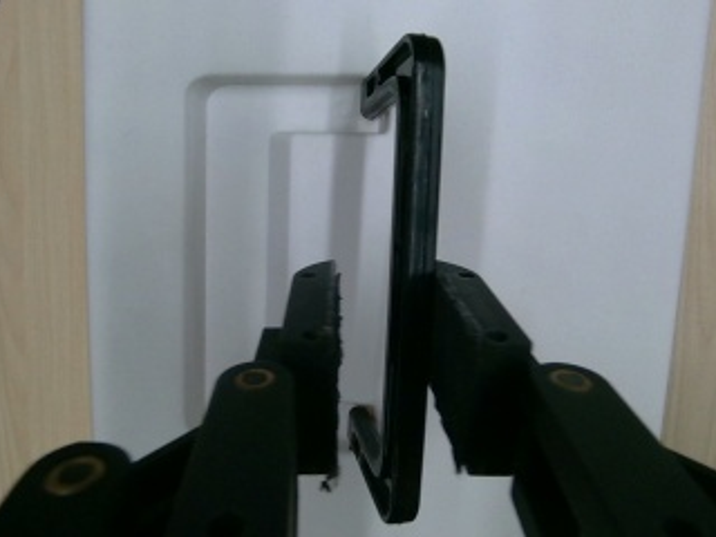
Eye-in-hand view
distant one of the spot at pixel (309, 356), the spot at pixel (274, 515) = spot at pixel (309, 356)
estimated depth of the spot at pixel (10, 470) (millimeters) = 322
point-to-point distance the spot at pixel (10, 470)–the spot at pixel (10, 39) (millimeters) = 284
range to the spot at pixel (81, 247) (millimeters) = 301
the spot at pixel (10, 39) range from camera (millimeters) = 289
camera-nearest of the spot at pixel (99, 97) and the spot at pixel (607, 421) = spot at pixel (607, 421)
